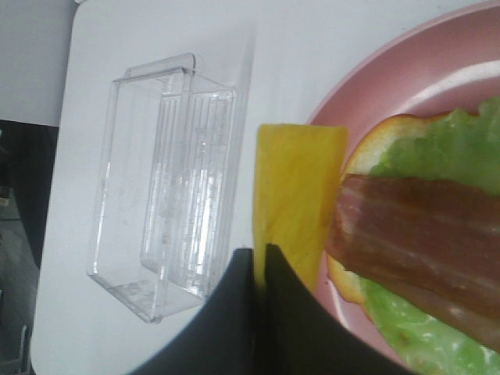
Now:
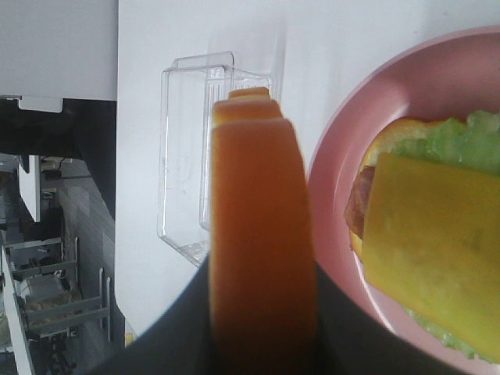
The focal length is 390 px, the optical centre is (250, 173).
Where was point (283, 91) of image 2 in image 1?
[249, 103]
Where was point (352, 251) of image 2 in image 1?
[329, 281]
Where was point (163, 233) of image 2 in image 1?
[94, 272]
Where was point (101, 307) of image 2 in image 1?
[19, 371]
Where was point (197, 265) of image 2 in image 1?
[131, 307]
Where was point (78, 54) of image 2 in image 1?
[21, 71]
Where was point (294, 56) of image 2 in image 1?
[263, 65]
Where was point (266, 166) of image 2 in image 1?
moved
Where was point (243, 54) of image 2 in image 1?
[205, 66]
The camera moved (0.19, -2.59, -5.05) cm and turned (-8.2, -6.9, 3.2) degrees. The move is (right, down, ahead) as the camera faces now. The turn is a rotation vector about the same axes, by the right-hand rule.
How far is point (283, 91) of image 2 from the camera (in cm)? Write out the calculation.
In image 1: (249, 103)
Lens distortion: small
Corrected for the turn = (249, 103) rotated by (8.2, 6.9, -3.2) degrees = (291, 42)
Parallax in y = 42 - 91 = -49 px
Pixels from centre = 42 - 173 = -131 px
Depth = (focal length * move down - pixels from centre * move ahead) / parallax = (390 * (-2.59) - (-131) * (-5.05)) / (-49) = (-1010.1 - 661.55) / (-49) = -1671.65 / (-49) = 34.1 cm
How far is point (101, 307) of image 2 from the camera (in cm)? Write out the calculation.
In image 1: (19, 371)
Lens distortion: small
Corrected for the turn = (19, 371) rotated by (8.2, 6.9, -3.2) degrees = (98, 306)
Parallax in x = 98 - 101 = -3 px, too small to triangulate
Depth: about 370.1 cm
